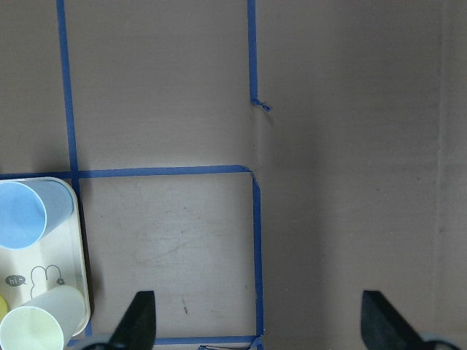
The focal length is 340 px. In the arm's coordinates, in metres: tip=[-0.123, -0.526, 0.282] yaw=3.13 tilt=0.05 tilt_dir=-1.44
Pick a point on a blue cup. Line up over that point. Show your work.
Blue cup: at (34, 205)
Where the gripper would land: (248, 205)
Gap right in the image ≈ -0.285 m
Gap up in the image ≈ 0.005 m
Image right, in the arm's axes = (cos(yaw), sin(yaw)) = (cos(3.13), sin(3.13)) = (-1.000, 0.012)
Image up, in the arm's axes = (-sin(yaw), cos(yaw)) = (-0.012, -1.000)
Move = gap right * image right + gap up * image up = -0.285 * (-1.000, 0.012) + 0.005 * (-0.012, -1.000) = (0.285, -0.008) m
New position = tip + move = (-0.123, -0.526) + (0.285, -0.008) = (0.162, -0.534) m
Length of the move = sqrt(0.285^2 + (-0.008)^2) = 0.285 m
Lined up before moving (within 0.02 m)? 0.285 >= 0.02, so no
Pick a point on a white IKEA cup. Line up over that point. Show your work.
White IKEA cup: at (44, 324)
Where the gripper would land: (248, 205)
Gap right in the image ≈ -0.284 m
Gap up in the image ≈ -0.161 m
Image right, in the arm's axes = (cos(yaw), sin(yaw)) = (cos(3.13), sin(3.13)) = (-1.000, 0.012)
Image up, in the arm's axes = (-sin(yaw), cos(yaw)) = (-0.012, -1.000)
Move = gap right * image right + gap up * image up = -0.284 * (-1.000, 0.012) + (-0.161) * (-0.012, -1.000) = (0.286, 0.158) m
New position = tip + move = (-0.123, -0.526) + (0.286, 0.158) = (0.163, -0.368) m
Length of the move = sqrt(0.286^2 + 0.158^2) = 0.327 m
Lined up before moving (within 0.02 m)? 0.327 >= 0.02, so no
